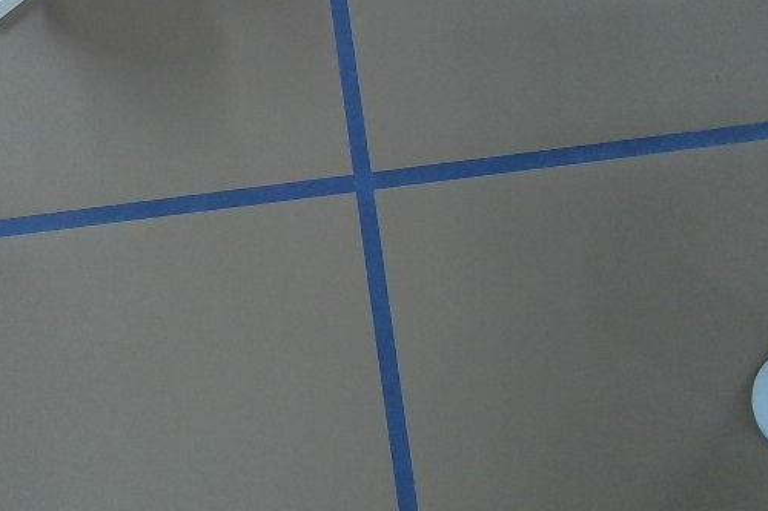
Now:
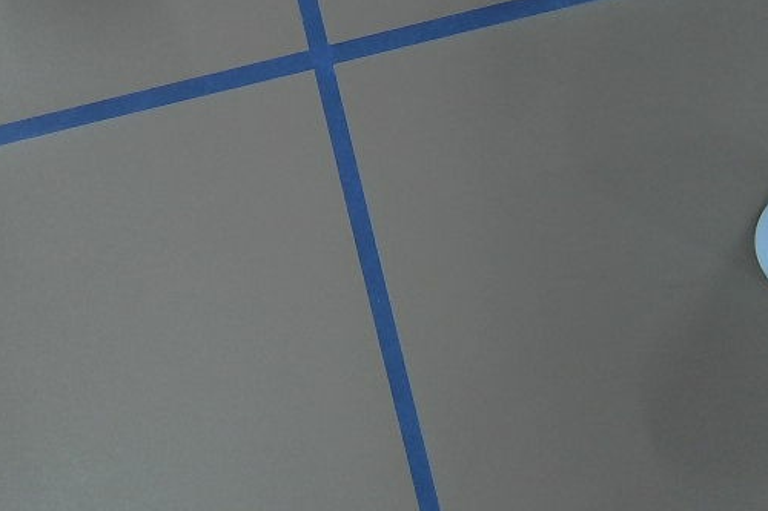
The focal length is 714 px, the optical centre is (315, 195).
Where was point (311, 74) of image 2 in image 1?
[352, 196]
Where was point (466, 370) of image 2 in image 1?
[470, 491]
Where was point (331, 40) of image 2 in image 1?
[373, 168]
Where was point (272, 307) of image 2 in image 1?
[293, 408]
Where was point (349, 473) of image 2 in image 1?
out of view
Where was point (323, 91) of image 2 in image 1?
[362, 212]
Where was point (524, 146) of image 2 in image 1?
[541, 283]
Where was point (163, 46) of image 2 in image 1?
[223, 157]
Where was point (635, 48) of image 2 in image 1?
[648, 205]
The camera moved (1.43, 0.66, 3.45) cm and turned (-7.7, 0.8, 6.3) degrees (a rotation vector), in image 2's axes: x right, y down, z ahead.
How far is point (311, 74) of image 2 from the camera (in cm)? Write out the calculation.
In image 1: (352, 196)
Lens distortion: small
Corrected for the turn = (352, 196) rotated by (7.7, -0.8, -6.3) degrees = (337, 96)
Parallax in x = 337 - 311 = 26 px
Pixels from centre = 337 - 315 = 22 px
Depth = (focal length * move right - pixels from centre * move ahead) / parallax = (714 * 1.43 - 22 * 3.45) / 26 = (1021.02 - 75.9) / 26 = 945.12 / 26 = 36.4 cm
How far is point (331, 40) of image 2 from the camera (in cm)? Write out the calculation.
In image 1: (373, 168)
Lens distortion: small
Corrected for the turn = (373, 168) rotated by (7.7, -0.8, -6.3) degrees = (355, 65)
Parallax in y = 65 - 40 = 25 px
Pixels from centre = 65 - 195 = -130 px
Depth = (focal length * move down - pixels from centre * move ahead) / parallax = (714 * 0.66 - (-130) * 3.45) / 25 = (471.24 - (-448.5)) / 25 = 919.74 / 25 = 36.8 cm
